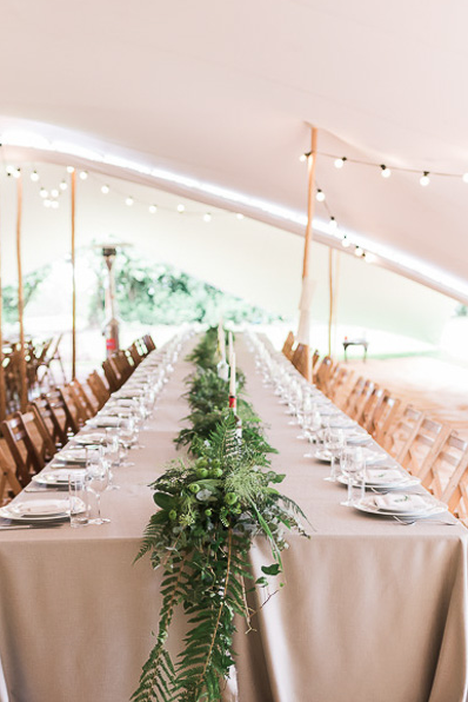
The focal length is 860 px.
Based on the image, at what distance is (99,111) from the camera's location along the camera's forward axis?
26.3 feet

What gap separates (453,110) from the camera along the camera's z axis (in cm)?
473

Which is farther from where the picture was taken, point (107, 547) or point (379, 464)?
point (379, 464)

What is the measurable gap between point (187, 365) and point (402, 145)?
3488 mm

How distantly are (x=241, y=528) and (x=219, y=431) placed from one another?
2.12 feet

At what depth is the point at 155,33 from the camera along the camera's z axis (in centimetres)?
529

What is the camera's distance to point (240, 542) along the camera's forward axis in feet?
8.55

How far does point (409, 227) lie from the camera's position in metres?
8.44

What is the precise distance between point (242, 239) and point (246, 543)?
13.5 m

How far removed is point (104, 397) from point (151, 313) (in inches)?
512

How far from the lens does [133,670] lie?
2661 millimetres

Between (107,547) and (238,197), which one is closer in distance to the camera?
(107,547)

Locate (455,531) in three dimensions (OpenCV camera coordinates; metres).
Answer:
(0.69, 0.56, 2.67)

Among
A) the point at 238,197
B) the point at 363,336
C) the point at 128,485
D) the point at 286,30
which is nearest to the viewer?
the point at 128,485

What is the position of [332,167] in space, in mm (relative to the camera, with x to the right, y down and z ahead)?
(894, -1664, 7833)

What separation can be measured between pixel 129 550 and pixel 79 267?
723 inches

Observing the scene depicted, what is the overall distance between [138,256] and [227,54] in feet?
51.2

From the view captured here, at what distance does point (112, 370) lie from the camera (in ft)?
32.1

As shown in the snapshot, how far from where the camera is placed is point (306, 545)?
8.68 ft

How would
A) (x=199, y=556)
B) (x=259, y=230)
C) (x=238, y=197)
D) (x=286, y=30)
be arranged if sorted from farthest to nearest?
(x=259, y=230)
(x=238, y=197)
(x=286, y=30)
(x=199, y=556)

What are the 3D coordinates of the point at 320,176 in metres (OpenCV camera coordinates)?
(0.84, -1.70, 8.37)

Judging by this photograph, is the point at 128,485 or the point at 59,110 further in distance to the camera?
the point at 59,110

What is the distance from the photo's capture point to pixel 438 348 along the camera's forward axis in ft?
60.6
